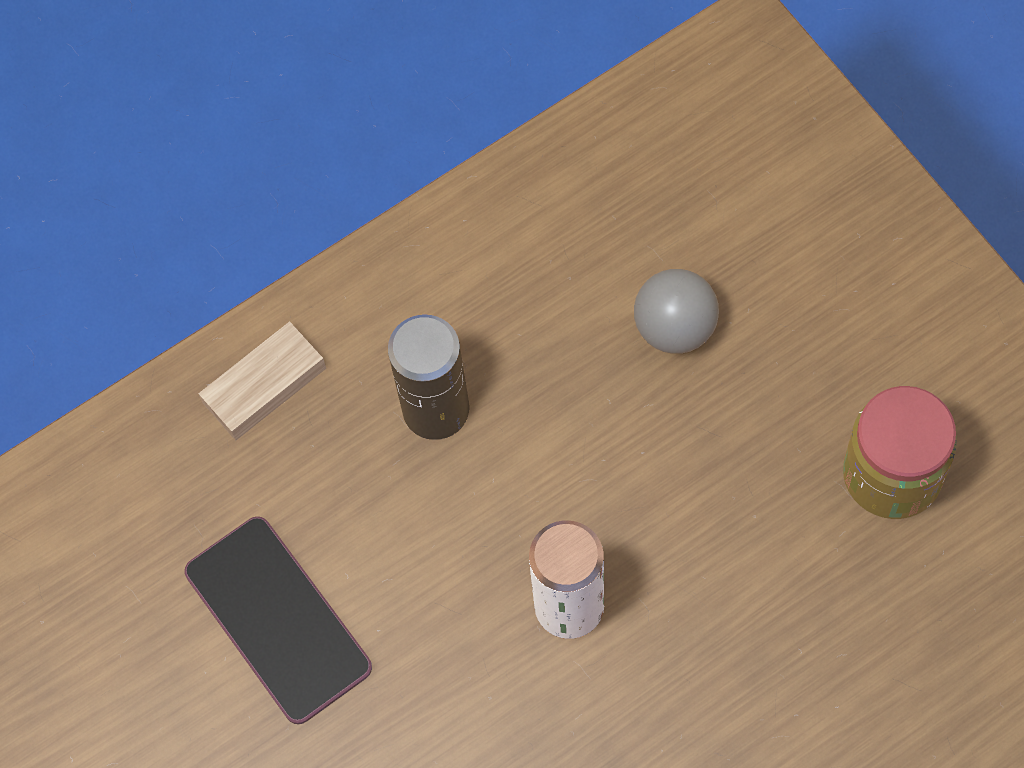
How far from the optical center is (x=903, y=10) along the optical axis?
102.97 inches

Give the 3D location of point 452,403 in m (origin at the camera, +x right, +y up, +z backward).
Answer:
(-0.045, -0.015, -1.745)

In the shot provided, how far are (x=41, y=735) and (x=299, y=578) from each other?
22.6 centimetres

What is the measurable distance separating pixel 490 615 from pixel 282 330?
0.284 metres

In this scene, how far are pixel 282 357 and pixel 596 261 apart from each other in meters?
0.265

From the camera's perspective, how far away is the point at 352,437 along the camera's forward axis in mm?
1809

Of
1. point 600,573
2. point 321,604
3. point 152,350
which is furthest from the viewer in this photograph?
point 152,350

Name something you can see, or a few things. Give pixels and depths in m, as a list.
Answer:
- jar (899, 452): 1.682 m

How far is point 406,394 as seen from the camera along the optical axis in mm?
1723

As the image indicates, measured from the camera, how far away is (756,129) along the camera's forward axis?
189.4cm

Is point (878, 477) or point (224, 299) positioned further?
point (224, 299)

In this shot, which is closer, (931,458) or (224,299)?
(931,458)

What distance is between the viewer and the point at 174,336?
2503mm

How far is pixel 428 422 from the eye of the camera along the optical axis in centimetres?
176.5

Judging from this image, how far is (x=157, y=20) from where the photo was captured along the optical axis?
2651 mm

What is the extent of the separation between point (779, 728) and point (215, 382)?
0.513 metres

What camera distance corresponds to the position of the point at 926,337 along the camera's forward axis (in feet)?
5.971

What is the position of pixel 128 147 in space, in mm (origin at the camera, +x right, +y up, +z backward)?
(-433, 267, -2591)
